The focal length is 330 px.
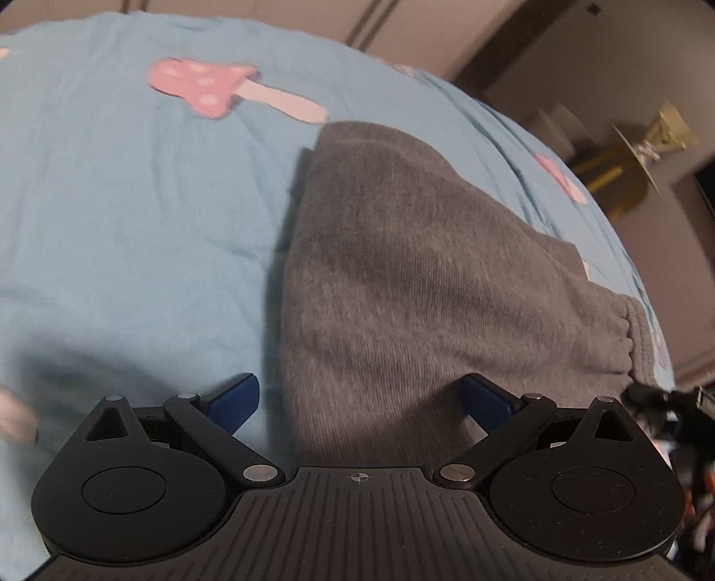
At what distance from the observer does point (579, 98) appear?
1.579m

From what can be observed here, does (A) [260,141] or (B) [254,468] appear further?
(A) [260,141]

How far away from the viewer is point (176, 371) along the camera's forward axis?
0.128 metres

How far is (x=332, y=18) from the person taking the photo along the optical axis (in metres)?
0.871

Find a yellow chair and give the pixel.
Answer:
(626, 174)

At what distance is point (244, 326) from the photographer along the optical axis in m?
0.154

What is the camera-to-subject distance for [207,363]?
137mm

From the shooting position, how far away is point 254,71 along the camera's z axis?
0.248 metres

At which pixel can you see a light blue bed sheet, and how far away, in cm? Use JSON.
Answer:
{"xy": [134, 233], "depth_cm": 14.1}

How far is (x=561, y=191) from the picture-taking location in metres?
0.507

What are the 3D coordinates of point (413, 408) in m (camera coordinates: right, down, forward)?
(0.022, 0.047, 0.133)

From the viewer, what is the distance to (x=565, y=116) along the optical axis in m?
1.568

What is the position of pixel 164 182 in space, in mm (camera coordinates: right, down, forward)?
(-112, -65, 160)

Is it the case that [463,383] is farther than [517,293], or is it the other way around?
[517,293]

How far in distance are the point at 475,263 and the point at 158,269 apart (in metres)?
0.158

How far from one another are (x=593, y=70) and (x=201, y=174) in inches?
98.58

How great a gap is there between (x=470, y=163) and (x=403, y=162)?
0.738ft

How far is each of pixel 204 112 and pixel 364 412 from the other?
0.721 ft

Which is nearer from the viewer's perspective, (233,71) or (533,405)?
(533,405)
